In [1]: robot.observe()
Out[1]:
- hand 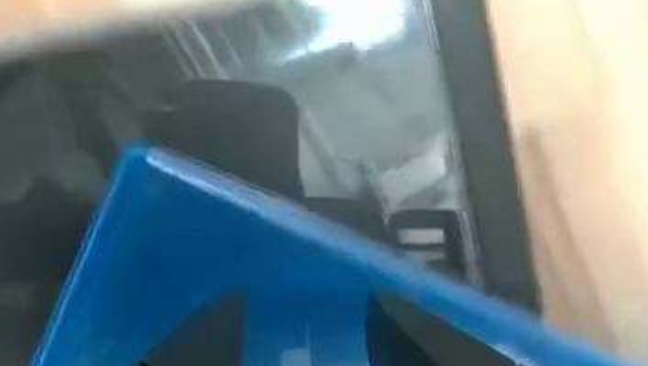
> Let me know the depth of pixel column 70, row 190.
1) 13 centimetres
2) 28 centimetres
1)
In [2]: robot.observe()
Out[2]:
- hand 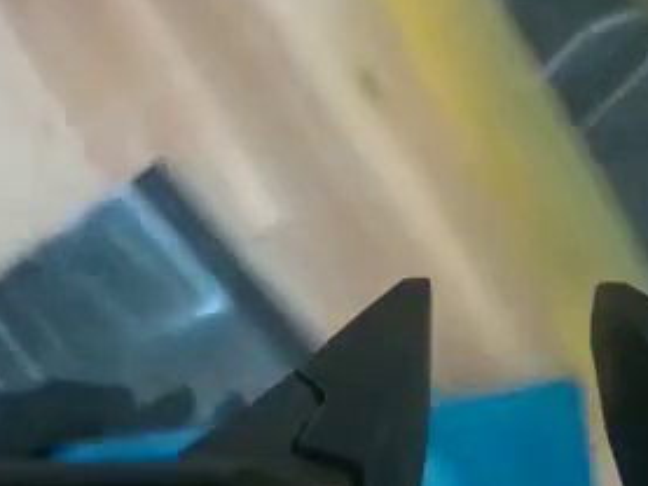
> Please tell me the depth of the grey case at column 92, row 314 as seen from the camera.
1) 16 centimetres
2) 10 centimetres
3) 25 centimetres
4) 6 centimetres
3)
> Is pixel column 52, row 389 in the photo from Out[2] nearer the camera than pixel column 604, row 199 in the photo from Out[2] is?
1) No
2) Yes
2)
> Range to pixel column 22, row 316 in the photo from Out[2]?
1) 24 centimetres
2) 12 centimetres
1)
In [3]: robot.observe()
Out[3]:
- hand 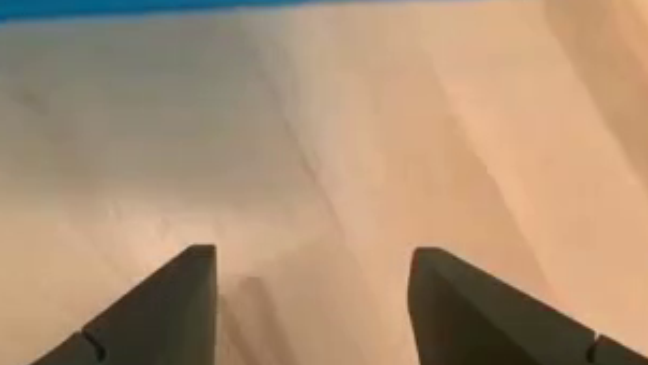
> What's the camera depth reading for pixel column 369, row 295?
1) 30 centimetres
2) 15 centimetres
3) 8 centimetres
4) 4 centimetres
2)
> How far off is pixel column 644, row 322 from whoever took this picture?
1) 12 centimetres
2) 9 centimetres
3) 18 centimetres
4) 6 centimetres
3)
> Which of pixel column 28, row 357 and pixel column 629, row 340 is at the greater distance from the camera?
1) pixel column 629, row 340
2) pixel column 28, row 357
1)
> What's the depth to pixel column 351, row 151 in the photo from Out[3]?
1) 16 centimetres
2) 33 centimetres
1)
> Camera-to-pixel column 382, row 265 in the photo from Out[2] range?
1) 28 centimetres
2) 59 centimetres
1)
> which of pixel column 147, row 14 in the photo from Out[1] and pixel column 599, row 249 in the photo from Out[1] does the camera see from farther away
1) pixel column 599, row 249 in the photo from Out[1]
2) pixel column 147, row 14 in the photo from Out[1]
1)
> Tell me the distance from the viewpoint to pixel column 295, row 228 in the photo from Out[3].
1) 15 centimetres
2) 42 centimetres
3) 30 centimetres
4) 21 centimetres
1)
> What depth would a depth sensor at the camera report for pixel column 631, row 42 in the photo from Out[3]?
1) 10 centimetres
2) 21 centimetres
2)
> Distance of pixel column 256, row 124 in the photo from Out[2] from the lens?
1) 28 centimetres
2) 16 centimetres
1)
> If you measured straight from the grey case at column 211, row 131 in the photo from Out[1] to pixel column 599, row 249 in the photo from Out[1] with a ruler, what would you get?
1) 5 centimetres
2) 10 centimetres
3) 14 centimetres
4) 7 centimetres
2)
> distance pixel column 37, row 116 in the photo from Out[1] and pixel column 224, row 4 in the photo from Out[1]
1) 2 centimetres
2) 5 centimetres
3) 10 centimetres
2)
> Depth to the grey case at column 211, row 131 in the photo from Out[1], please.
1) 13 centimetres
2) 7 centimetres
1)
